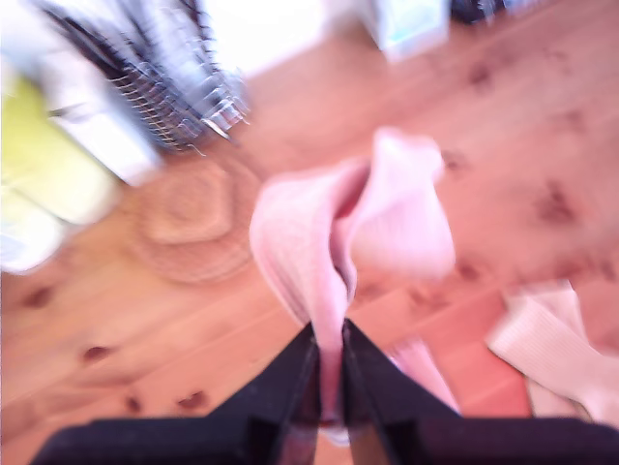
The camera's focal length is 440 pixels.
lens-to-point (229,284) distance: 56 cm
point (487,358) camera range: 47 cm
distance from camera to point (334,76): 66 cm
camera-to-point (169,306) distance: 56 cm
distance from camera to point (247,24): 64 cm
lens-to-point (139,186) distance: 61 cm
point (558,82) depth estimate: 58 cm
